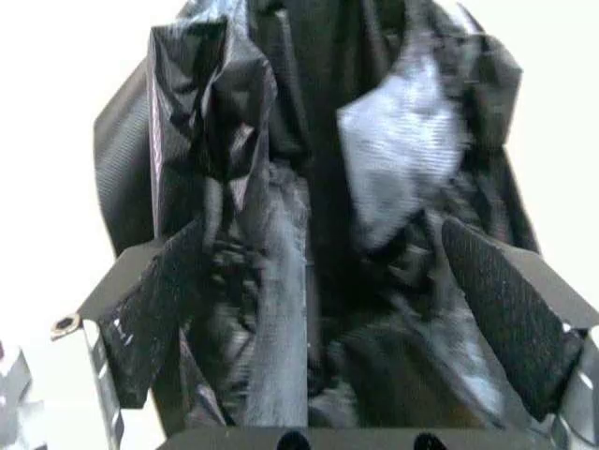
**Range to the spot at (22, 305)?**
18.0 cm

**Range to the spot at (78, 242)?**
18.1 cm

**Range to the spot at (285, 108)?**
15.9 cm

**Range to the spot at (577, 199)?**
33.3 cm

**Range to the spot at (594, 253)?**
35.5 cm

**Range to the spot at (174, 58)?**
11.7 cm

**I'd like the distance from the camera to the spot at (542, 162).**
30.5 cm

